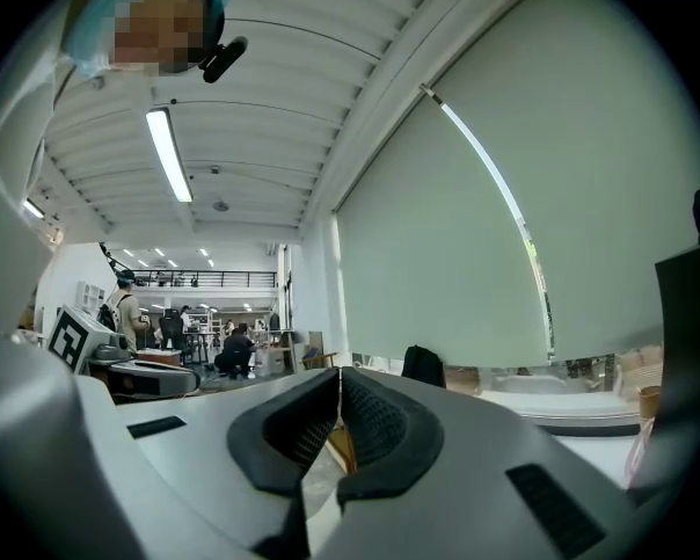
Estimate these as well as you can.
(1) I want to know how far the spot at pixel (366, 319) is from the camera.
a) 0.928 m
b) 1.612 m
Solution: b) 1.612 m
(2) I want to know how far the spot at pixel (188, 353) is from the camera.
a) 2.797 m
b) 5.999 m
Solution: a) 2.797 m
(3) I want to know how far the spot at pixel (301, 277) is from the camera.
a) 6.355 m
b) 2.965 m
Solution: b) 2.965 m
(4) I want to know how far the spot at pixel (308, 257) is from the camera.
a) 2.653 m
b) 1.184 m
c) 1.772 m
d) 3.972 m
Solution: a) 2.653 m
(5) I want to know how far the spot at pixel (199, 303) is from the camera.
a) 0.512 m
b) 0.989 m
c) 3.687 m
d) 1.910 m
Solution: c) 3.687 m
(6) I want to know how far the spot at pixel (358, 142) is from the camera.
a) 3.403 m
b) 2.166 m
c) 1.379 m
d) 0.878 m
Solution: c) 1.379 m
